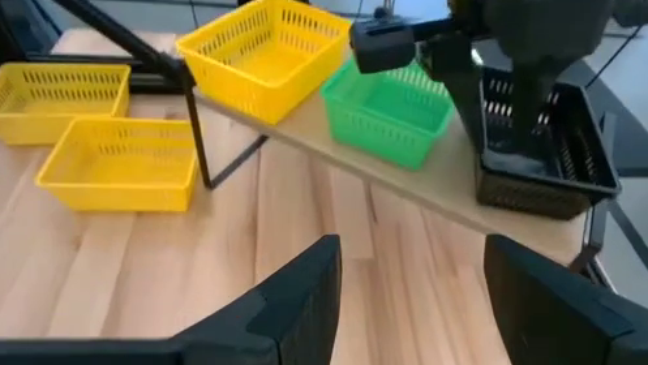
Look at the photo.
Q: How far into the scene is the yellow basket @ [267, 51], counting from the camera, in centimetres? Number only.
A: 48.9
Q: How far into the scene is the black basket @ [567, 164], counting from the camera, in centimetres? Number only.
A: 40.2
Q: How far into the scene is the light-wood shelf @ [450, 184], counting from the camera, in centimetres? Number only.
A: 39.0
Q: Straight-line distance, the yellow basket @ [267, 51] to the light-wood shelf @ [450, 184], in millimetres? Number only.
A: 267
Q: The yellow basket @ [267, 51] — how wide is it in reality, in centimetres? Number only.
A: 16.7
